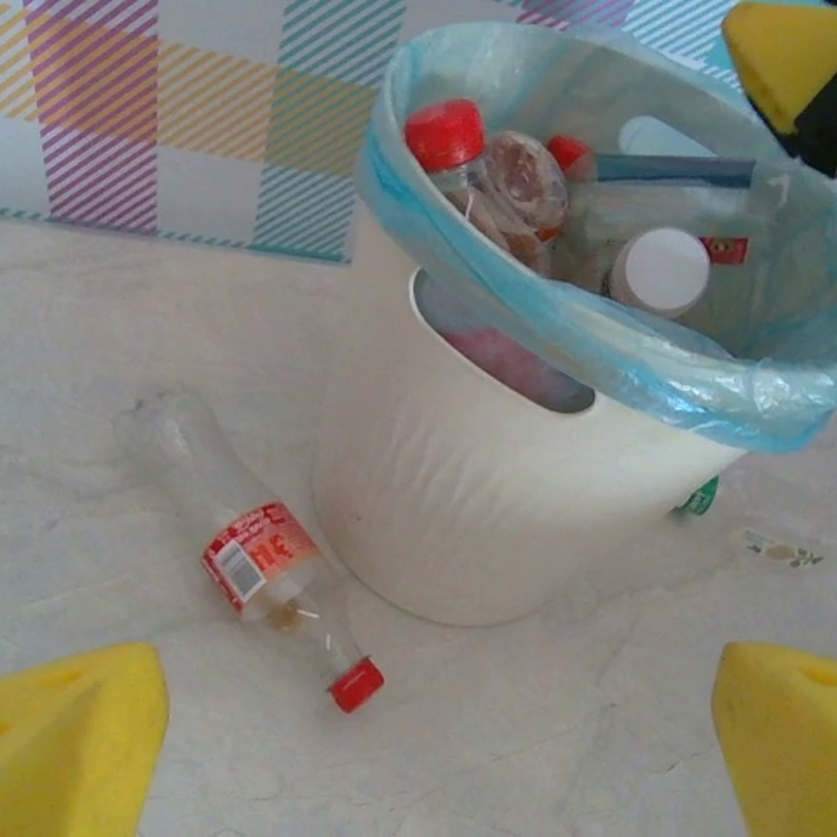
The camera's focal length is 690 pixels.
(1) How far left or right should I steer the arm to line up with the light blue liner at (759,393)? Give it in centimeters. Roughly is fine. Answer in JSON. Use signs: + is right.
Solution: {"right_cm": 12}
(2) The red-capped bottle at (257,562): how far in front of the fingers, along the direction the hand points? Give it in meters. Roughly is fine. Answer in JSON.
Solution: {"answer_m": 0.26}
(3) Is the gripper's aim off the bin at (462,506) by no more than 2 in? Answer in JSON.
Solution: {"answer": false}
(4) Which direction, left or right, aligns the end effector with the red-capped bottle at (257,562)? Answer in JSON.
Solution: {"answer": "left"}
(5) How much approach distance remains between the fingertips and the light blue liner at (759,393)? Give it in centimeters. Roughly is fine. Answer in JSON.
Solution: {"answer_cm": 16}
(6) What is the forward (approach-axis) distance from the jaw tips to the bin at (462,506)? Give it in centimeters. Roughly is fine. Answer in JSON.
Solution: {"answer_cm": 23}
